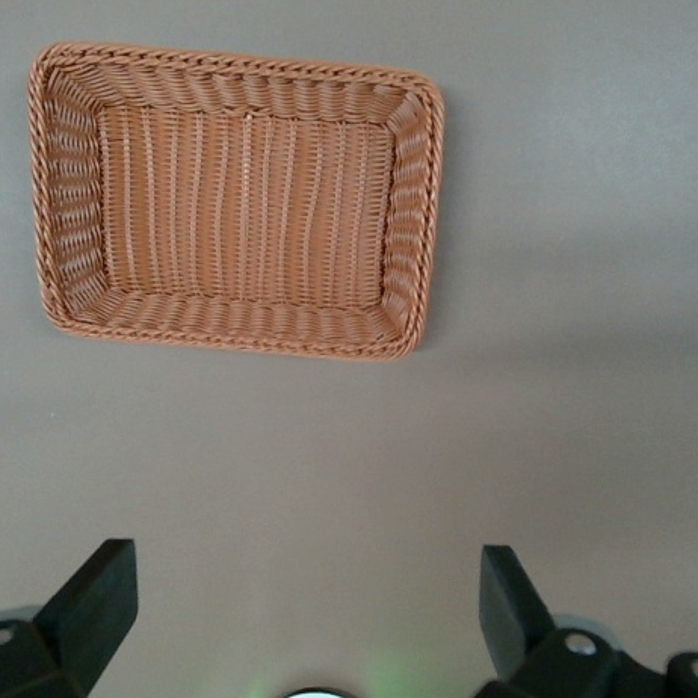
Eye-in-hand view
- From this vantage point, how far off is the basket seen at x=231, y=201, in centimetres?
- 55.7 centimetres.
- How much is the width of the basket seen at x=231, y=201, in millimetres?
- 244 millimetres.
